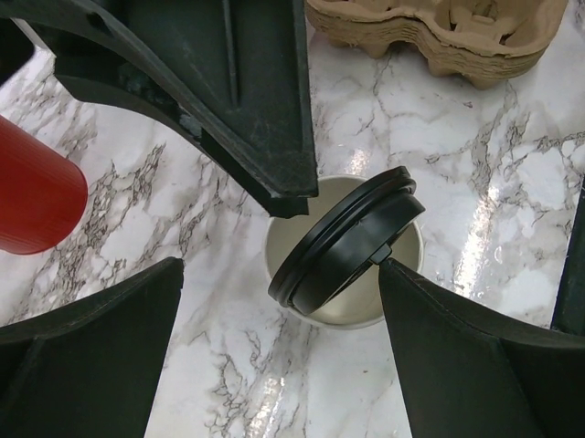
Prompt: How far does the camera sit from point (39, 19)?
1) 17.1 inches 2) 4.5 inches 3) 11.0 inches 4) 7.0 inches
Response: 2

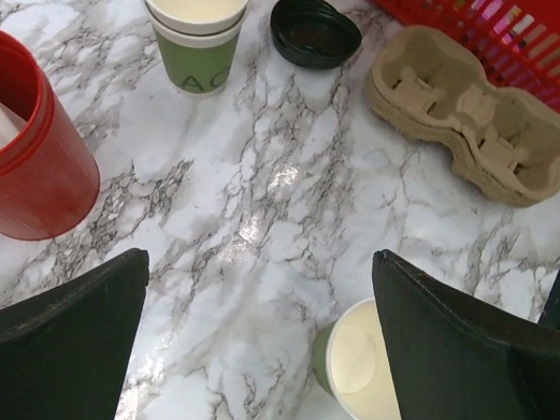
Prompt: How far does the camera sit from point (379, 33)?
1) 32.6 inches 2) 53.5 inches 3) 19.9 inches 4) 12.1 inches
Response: 3

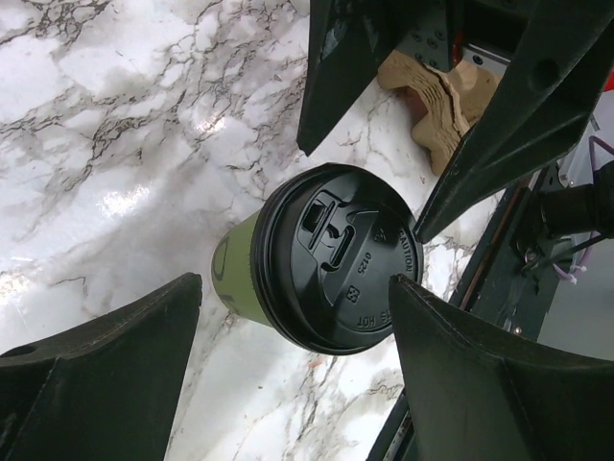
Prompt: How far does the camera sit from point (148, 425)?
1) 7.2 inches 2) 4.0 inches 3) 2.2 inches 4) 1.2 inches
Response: 2

